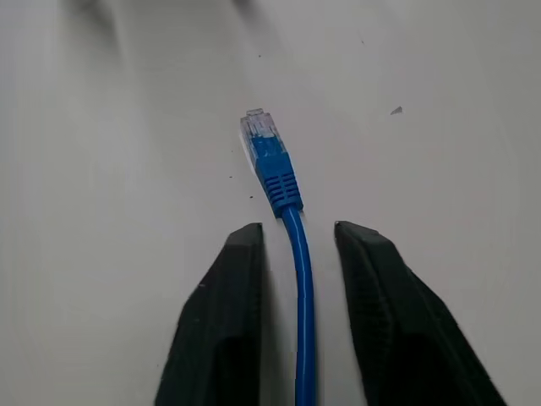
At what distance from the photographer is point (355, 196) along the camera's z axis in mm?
115

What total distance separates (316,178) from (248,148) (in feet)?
0.086

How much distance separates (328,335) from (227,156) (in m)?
0.069

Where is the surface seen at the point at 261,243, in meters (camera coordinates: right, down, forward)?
(-0.001, 0.010, 0.088)

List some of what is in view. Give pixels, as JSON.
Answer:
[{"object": "thin light-blue ethernet cable", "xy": [299, 278]}]

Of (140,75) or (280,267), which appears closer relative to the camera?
(280,267)

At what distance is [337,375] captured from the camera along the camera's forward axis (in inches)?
3.37

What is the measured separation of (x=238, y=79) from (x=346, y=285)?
0.097 metres

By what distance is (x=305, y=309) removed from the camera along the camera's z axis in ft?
0.266

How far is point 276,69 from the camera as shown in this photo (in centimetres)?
14.6

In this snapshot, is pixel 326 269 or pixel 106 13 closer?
pixel 326 269

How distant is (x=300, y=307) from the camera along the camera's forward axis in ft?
0.276

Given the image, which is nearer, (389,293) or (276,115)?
(389,293)

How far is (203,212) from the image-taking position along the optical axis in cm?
11.0

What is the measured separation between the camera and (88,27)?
0.499 ft

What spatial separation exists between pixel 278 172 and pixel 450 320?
6.5cm

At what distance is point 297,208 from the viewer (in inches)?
4.24

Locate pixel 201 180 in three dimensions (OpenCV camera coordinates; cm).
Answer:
(-2.3, -0.8, 11.6)
